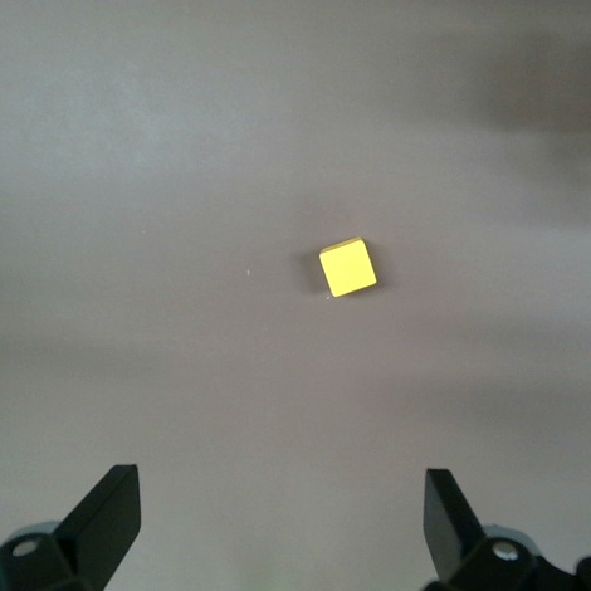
What would you say the width of the block is? Reply in plain English.
Probably around 5.1 centimeters.

